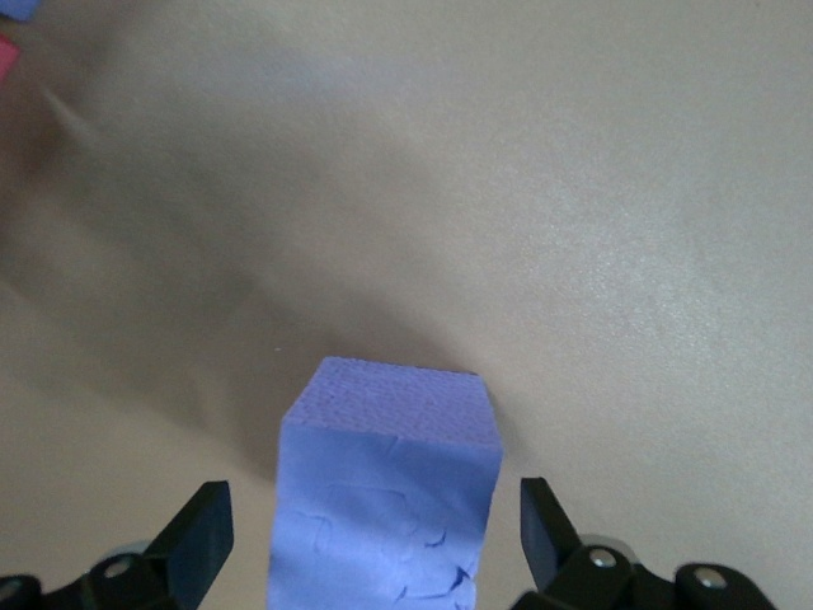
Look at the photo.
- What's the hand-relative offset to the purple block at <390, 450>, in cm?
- 0.6 centimeters to the right; 2.6 centimeters up; 3.2 centimeters back
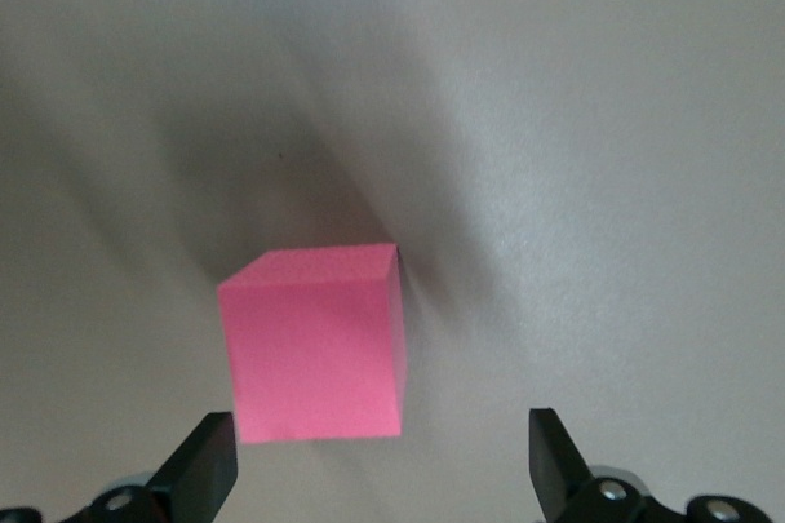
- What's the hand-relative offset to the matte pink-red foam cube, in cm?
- 2.4 centimeters to the left; 2.7 centimeters up; 0.9 centimeters forward
